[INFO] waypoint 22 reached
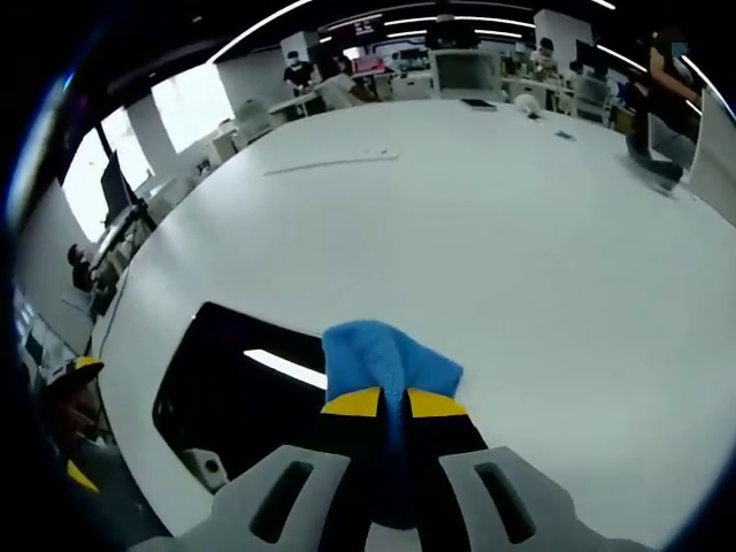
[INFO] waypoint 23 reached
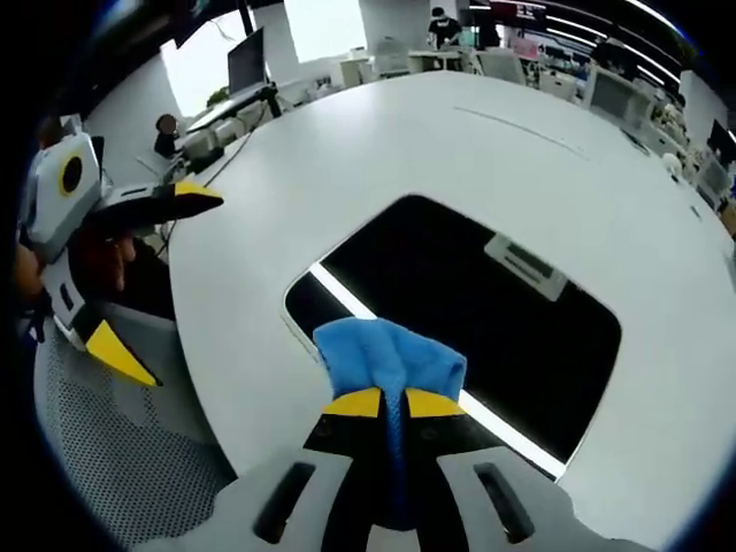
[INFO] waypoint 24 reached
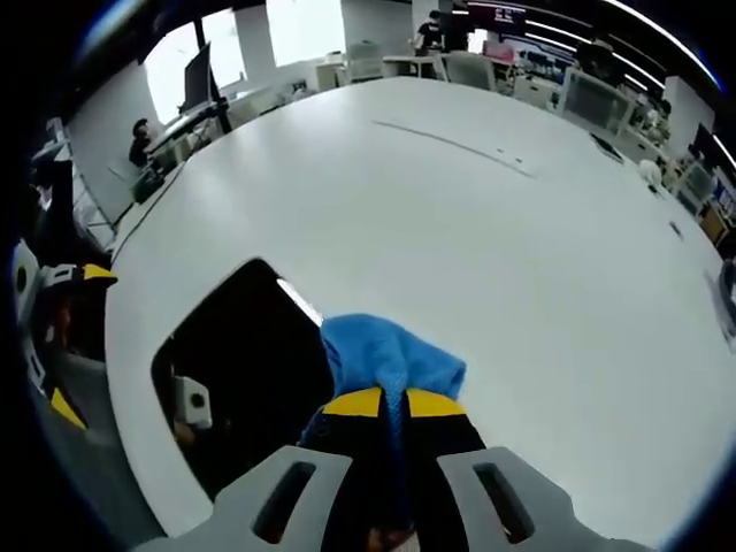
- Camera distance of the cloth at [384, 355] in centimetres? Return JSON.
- {"estimate_cm": 11.9}
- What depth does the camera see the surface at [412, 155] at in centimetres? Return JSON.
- {"estimate_cm": 29.1}
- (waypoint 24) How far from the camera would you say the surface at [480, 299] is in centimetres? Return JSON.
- {"estimate_cm": 16.5}
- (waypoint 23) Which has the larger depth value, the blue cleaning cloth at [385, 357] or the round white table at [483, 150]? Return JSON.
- {"estimate": "round white table"}
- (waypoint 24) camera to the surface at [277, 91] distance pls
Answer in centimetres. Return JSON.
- {"estimate_cm": 331.7}
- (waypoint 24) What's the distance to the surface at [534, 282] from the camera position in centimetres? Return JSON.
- {"estimate_cm": 17.0}
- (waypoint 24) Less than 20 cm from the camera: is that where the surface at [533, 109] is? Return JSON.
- {"estimate": false}
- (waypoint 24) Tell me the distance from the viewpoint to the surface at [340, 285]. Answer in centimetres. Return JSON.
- {"estimate_cm": 18.0}
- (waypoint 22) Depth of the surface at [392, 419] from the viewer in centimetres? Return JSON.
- {"estimate_cm": 9.6}
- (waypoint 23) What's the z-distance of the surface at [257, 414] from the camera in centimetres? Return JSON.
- {"estimate_cm": 13.0}
